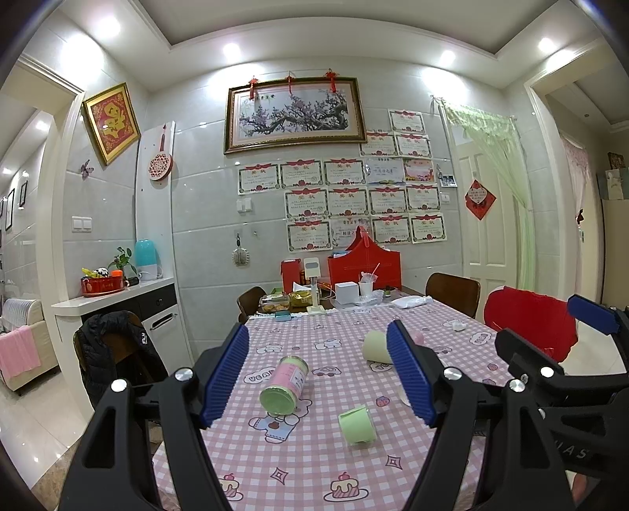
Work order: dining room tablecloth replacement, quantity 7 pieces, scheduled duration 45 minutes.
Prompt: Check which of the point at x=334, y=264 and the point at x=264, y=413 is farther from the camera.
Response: point at x=334, y=264

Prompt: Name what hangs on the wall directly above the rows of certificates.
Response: A framed picture of a blossoming tree

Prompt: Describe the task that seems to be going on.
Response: Grippers appear to be about to handle the cups on the dining table.

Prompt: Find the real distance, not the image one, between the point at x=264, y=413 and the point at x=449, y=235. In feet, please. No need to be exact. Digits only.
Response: 5

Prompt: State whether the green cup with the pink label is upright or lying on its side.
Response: Tipped on its side

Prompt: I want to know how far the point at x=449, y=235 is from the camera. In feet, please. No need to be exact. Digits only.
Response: 5

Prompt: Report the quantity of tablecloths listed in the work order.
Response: The work order lists a quantity of 7 pieces.

